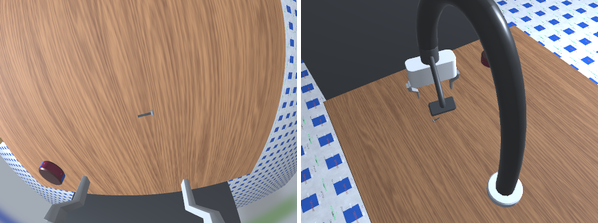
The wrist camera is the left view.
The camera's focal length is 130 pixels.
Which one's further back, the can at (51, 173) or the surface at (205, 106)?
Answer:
The can at (51, 173).
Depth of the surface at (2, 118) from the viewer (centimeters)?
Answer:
Approximately 22.1 centimeters.
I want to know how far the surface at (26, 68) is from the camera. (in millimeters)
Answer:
Approximately 164 millimeters.
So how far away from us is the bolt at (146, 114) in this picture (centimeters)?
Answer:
Approximately 20.2 centimeters.
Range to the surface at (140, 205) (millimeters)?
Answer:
Approximately 512 millimeters.
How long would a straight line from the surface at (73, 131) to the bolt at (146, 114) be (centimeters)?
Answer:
Approximately 15.1 centimeters.
